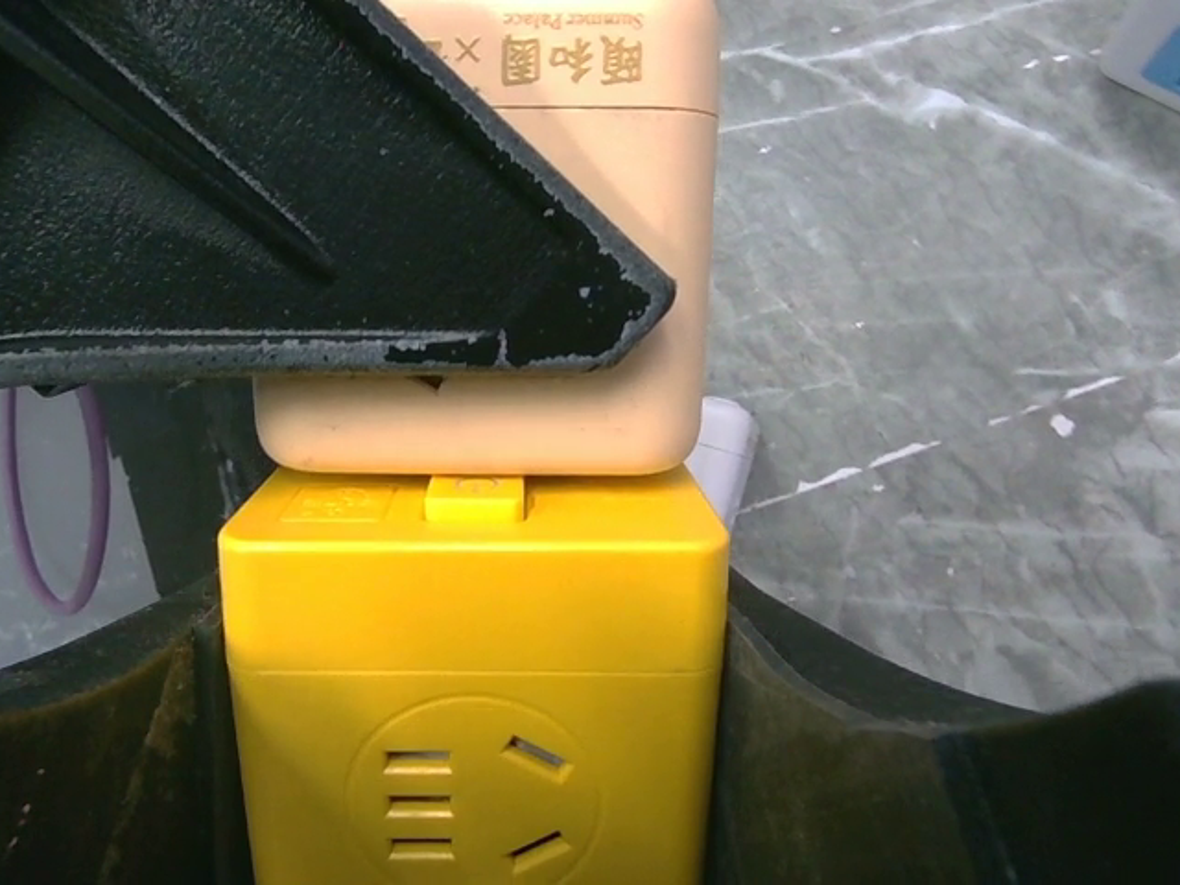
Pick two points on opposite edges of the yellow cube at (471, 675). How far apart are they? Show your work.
Physical size ≈ 5.6 cm
Edge pixels: (231, 675), (719, 675)
Apparent size = 719 - 231 = 488 px
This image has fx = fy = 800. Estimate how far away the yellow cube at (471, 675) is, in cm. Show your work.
Depth = focal length * physical size / apparent size = 800 * 5.6 / 488 = 9.2 cm
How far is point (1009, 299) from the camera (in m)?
0.272
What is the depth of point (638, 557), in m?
0.088
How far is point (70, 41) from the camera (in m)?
0.073
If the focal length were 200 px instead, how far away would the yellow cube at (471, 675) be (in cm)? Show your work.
Depth = focal length * physical size / apparent size = 200 * 5.6 / 488 = 2.3 cm
